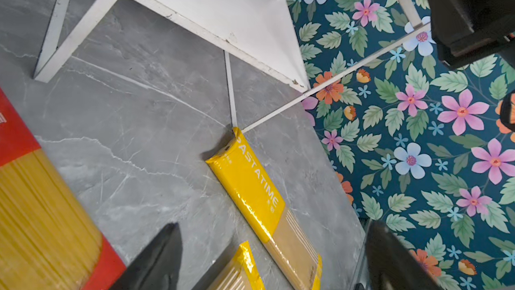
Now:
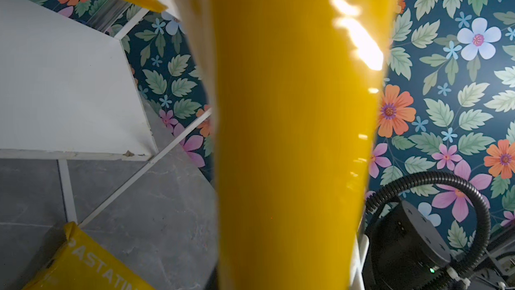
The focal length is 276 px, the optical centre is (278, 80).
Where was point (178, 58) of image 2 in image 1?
[309, 25]
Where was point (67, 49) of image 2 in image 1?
out of view
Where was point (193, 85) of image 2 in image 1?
[318, 51]
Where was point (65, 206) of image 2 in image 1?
[231, 116]
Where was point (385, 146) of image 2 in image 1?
[514, 153]
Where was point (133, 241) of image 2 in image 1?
[268, 159]
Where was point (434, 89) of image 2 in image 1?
out of view
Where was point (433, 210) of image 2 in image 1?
out of view
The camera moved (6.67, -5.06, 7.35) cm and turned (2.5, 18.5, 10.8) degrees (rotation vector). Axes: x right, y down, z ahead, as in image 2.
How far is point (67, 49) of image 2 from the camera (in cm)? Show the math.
Same point in image 1: out of view, so can't triangulate
Depth ≈ 33.1 cm
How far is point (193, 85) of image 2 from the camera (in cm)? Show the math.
Same point in image 1: (318, 51)
Lens distortion: small
With the camera's turn undone = (318, 51) rotated by (-2.5, -18.5, -10.8) degrees = (224, 64)
Disparity in x = 224 - 193 = 31 px
Pixels from centre = 224 - 278 = -54 px
Depth = (focal length · move right - pixels from centre · move ahead) / disparity = (276 · 6.67 - (-54) · 7.35) / 31 = (1840.92 - (-396.9)) / 31 = 2237.82 / 31 = 72.2 cm
